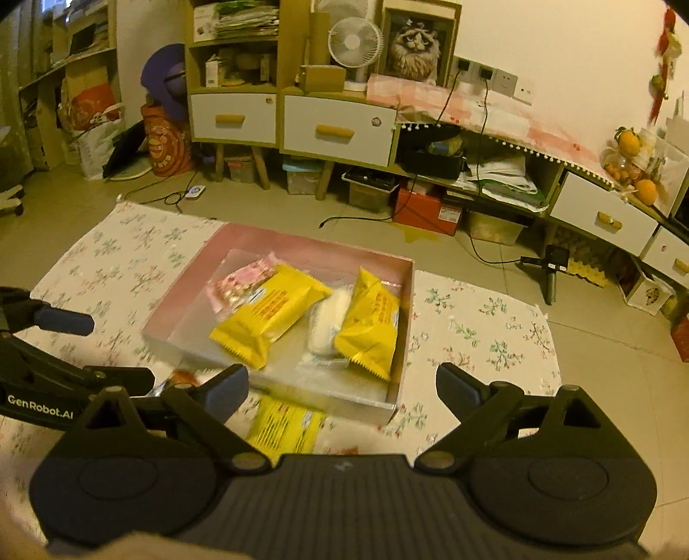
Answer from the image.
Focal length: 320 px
[request] Can you measure the surface at [489, 248] to the surface at [532, 201] in centimetres? No need to be exact.
[reply] ~24 cm
[request] how far is it the surface at [290, 172] to the surface at [349, 18]
(Unit: centimetres) No need to be exact.
[reply] ~61 cm
[request] How much distance separates the camera from the surface at [349, 18] in centimetres? No need to be exact.
[reply] ~75 cm
[request] How far is the surface at [101, 193] from where the picture was taken in centimetres? No need to be exact.
[reply] ~116 cm
[request] is the camera less than 190 cm away from the surface at [453, 123]
Yes or no?
[reply] yes
